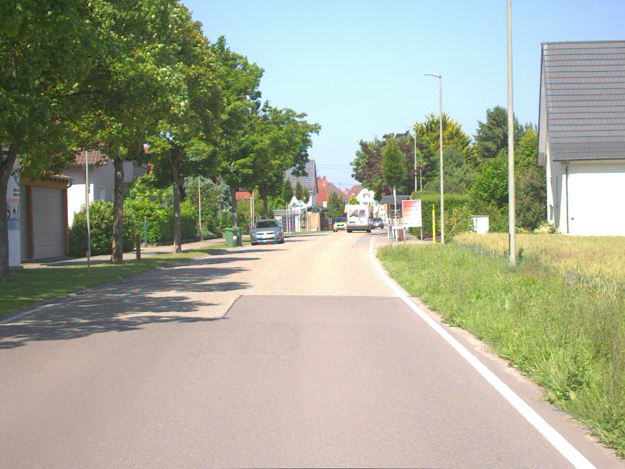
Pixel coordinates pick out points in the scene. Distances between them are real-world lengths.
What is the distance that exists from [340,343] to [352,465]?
24.2ft

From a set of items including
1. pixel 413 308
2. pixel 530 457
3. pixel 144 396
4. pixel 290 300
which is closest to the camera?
pixel 530 457

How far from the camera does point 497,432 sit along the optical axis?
931 cm

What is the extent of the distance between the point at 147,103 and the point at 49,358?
19026mm

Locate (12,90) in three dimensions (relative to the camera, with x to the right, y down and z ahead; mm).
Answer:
(-5947, -2840, 26597)

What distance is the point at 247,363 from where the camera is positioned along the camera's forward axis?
1352 centimetres

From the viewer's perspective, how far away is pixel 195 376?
487 inches

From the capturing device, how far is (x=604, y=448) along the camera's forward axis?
8686 mm

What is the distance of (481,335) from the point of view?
16.5 metres

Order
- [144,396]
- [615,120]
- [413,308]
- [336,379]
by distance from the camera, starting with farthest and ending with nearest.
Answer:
[615,120] → [413,308] → [336,379] → [144,396]

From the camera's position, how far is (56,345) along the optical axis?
15698mm

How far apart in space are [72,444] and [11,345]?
708cm

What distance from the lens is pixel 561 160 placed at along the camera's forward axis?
68.1m

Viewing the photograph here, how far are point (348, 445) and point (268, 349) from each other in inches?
240

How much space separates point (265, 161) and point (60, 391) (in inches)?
2646

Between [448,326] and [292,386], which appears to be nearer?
[292,386]

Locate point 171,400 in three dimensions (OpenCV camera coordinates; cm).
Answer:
(-115, 135, 1099)

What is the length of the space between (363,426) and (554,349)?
4181 millimetres

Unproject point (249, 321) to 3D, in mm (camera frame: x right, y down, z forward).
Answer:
(-886, 1216, 18748)

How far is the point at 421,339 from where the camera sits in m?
16.1

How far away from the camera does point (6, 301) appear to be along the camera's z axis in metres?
24.0

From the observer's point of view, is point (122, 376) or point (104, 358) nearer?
point (122, 376)

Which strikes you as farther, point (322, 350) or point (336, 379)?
point (322, 350)
